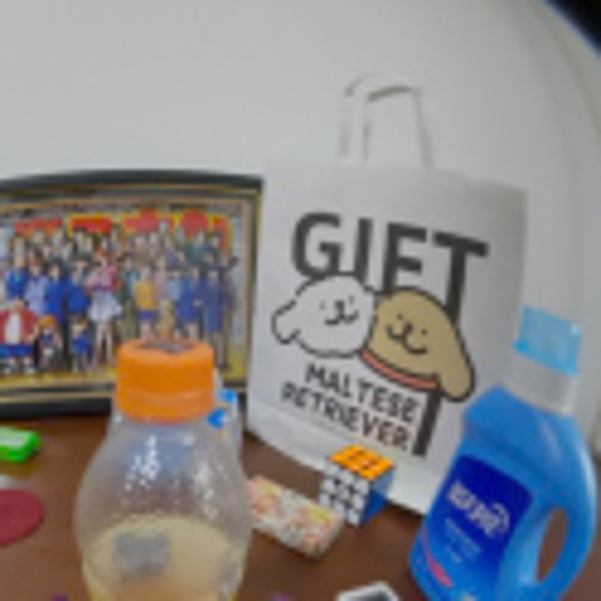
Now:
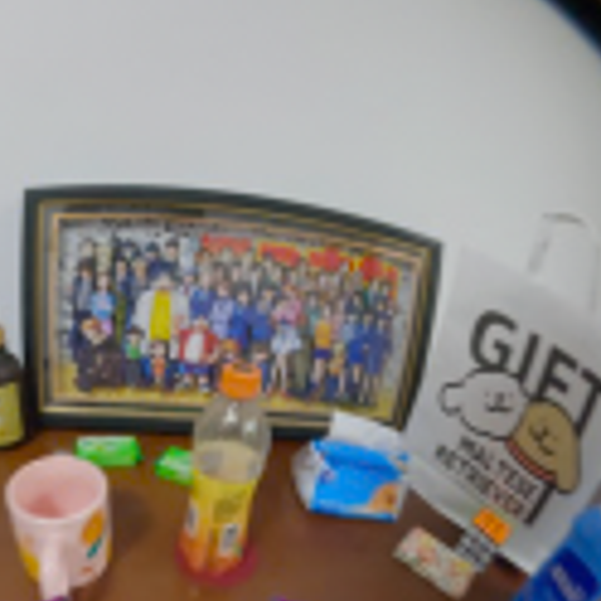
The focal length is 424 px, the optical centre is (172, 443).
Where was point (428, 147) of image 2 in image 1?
[259, 97]
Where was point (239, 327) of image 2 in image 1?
[55, 301]
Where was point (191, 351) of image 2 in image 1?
[11, 332]
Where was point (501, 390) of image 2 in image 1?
[339, 296]
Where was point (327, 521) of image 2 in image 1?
hidden
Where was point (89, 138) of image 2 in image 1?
out of view
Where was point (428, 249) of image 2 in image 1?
[253, 189]
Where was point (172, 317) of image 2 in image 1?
out of view
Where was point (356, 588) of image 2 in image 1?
hidden
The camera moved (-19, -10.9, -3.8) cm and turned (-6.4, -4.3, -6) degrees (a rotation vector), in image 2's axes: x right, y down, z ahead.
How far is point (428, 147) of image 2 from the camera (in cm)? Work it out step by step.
In image 1: (259, 97)
Lens distortion: too large to triangulate
Depth by eye ≈ 46.8 cm
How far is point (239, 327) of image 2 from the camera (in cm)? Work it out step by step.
In image 1: (55, 301)
Lens distortion: too large to triangulate
Depth by eye ≈ 57.4 cm
